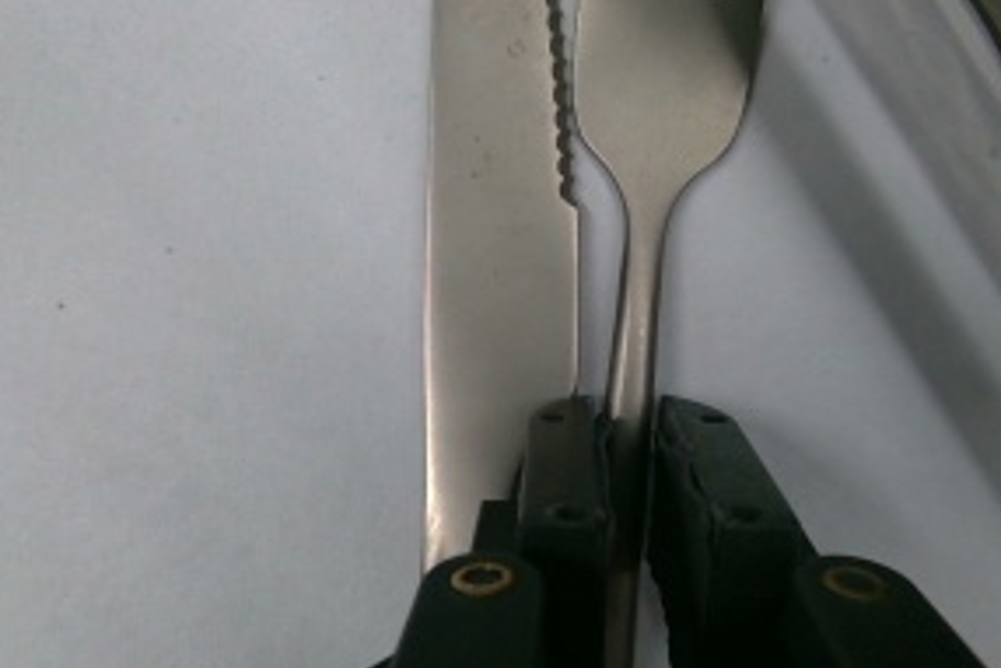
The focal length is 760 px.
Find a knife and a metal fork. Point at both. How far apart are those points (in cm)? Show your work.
Knife: at (502, 211), depth ≈ 10.0 cm
Metal fork: at (666, 33), depth ≈ 9.6 cm
Offset in the image plane ≈ 3.0 cm
Depth offset = 10.0 - 9.6 = 0.4 cm
Distance = √(offset in the image plane² + depth offset²) = √(3.0² + 0.4²) = 3.0 cm
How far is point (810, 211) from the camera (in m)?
0.101
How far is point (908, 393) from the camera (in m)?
0.104
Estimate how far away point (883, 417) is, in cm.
10.5
